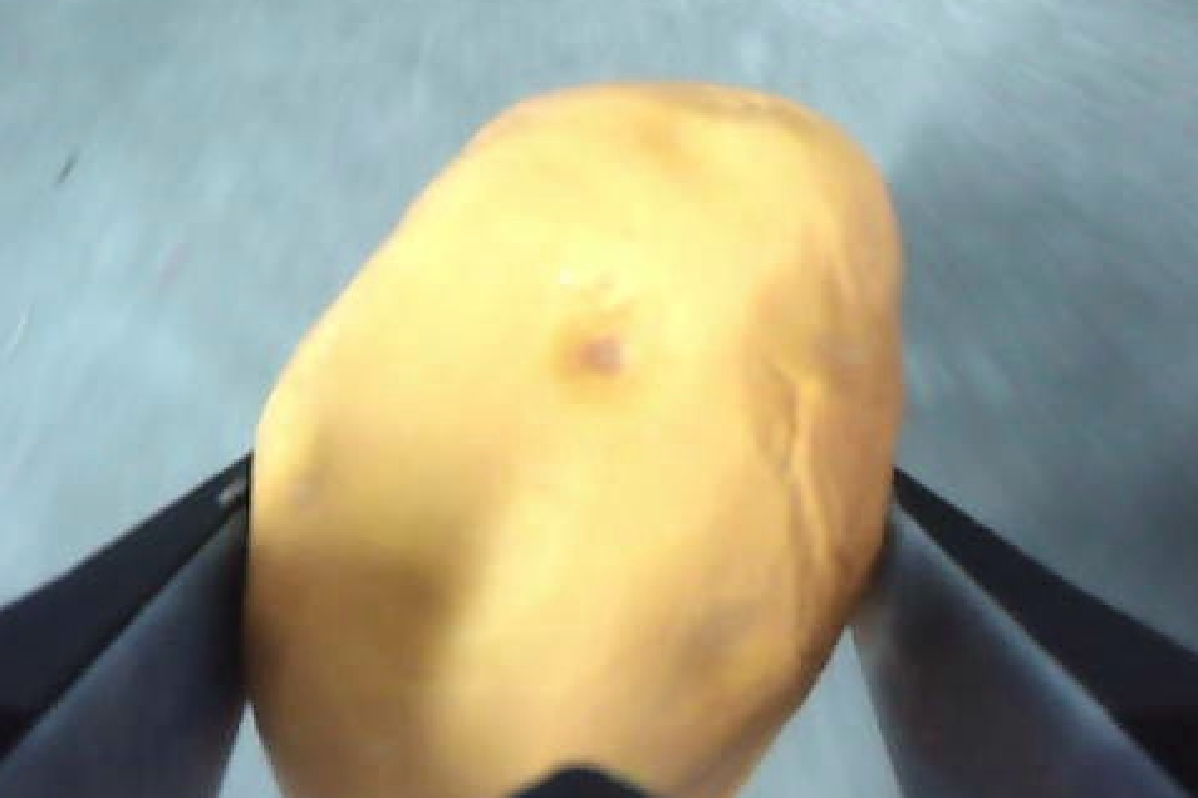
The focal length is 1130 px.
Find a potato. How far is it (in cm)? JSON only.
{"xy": [591, 465], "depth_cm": 8.7}
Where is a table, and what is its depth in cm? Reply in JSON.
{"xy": [116, 38], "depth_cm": 30.4}
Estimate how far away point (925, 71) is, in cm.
24.7
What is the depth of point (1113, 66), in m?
0.24
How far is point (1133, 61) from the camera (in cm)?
23.6
